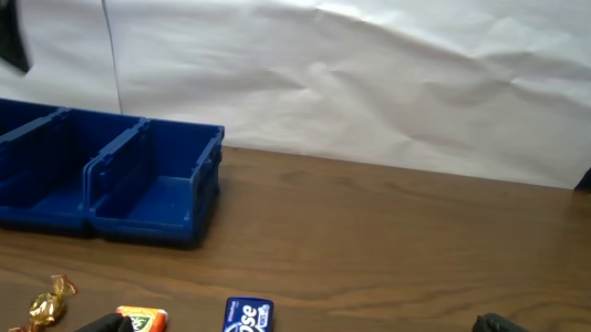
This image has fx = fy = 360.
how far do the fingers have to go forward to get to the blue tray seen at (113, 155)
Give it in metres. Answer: About 0.26 m, forward only.
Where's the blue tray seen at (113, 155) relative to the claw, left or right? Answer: The answer is left.
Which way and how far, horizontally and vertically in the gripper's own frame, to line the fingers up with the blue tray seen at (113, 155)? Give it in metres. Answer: It's 0.19 m to the left and 0.05 m down in the gripper's frame.
